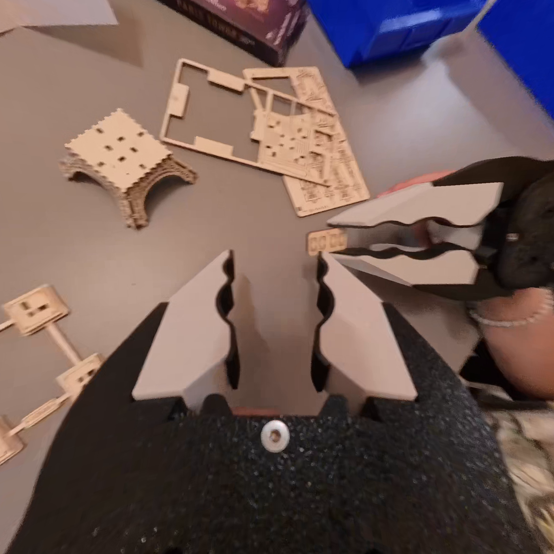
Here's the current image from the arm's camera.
closer to camera (the spot at (x=158, y=390) vs the spot at (x=521, y=160)): spot at (x=158, y=390)
the spot at (x=215, y=85) to the spot at (x=521, y=160) straight line (centimetres): 25.4
the purple box at (x=248, y=27) depth from viewpoint (centimetres): 23.0
depth to the plate at (x=322, y=242) (centimetres): 15.8
camera-to-spot at (x=513, y=226) distance (centimetres): 14.5
the spot at (x=101, y=185) distance from viewpoint (centimetres): 18.4
